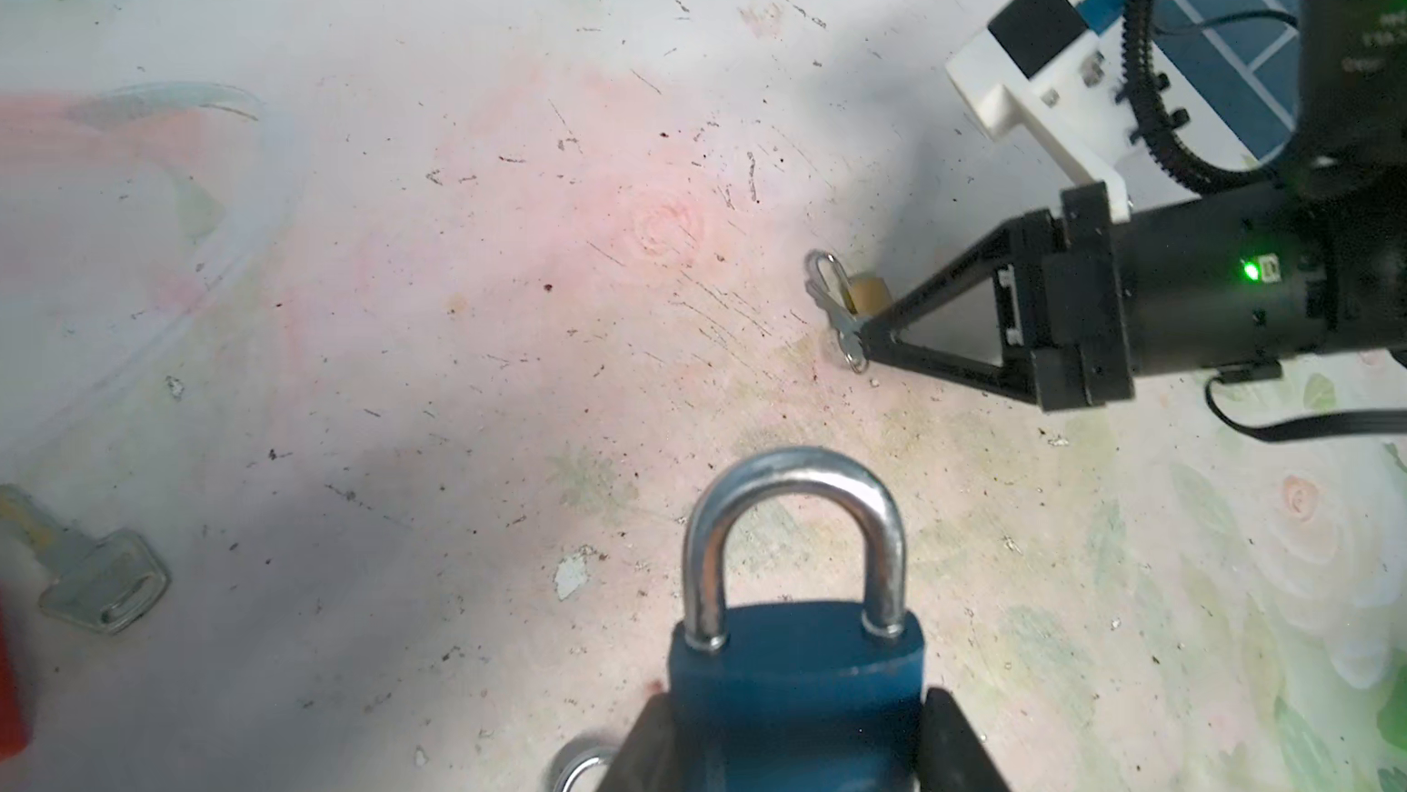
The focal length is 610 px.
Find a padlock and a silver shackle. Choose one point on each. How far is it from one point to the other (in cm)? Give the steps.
Padlock: at (796, 679), depth ≈ 8.4 cm
Silver shackle: at (796, 470), depth ≈ 8.4 cm
Difference across the image ≈ 2.6 cm
Depth difference = 8.4 - 8.4 = 0.0 cm
Distance = sqrt(difference across the image^2 + depth difference^2) = sqrt(2.6^2 + 0.0^2) = 2.6 cm
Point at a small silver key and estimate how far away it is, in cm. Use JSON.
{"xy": [112, 580], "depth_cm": 17.5}
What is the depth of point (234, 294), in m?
0.21
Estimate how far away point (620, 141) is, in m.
0.29
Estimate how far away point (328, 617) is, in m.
0.19
